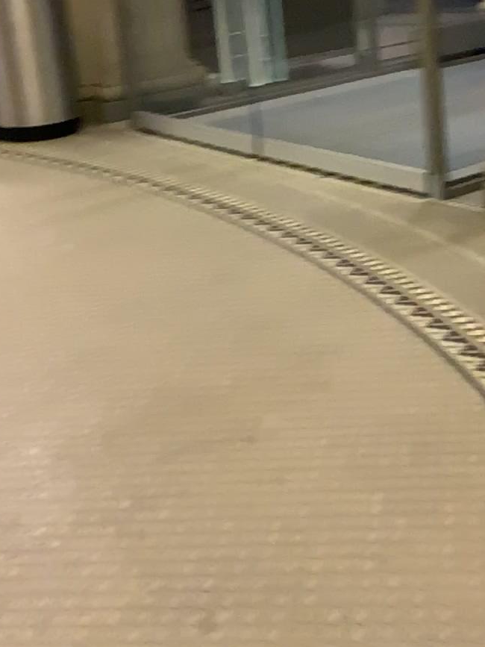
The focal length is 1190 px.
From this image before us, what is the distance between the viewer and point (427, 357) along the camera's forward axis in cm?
354

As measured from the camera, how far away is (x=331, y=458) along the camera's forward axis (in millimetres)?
3027

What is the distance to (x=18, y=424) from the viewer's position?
11.2ft

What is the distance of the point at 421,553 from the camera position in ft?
8.49

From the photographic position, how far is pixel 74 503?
9.70 feet

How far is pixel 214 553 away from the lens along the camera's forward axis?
2682mm

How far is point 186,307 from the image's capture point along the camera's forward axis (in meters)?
4.14

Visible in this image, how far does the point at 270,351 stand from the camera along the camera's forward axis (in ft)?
12.2
